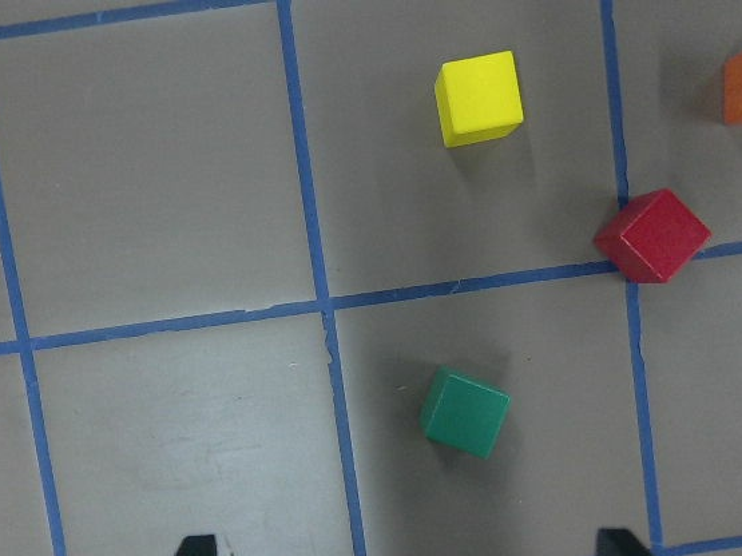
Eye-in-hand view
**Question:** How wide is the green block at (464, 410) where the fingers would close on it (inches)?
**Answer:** 2.2 in

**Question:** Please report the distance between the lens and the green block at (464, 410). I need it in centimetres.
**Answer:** 44.2 cm

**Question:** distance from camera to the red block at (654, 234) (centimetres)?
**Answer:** 43.7 cm

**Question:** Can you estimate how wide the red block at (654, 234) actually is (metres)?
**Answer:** 0.063 m

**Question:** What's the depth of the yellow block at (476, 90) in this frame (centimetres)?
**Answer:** 42.7 cm

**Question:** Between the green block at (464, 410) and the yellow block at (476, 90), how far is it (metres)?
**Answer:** 0.224 m

